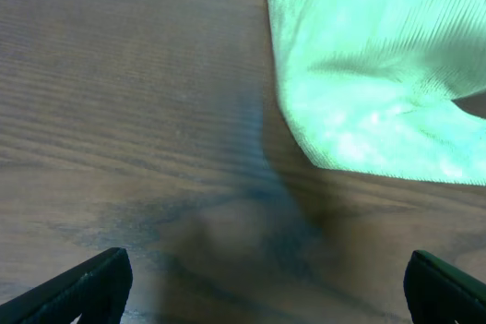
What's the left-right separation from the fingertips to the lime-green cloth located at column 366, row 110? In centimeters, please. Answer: Right 8 cm.
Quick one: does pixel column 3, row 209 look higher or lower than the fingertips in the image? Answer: Higher.
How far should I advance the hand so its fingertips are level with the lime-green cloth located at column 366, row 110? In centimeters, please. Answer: 15 cm.
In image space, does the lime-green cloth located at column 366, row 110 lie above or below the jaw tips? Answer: Above.
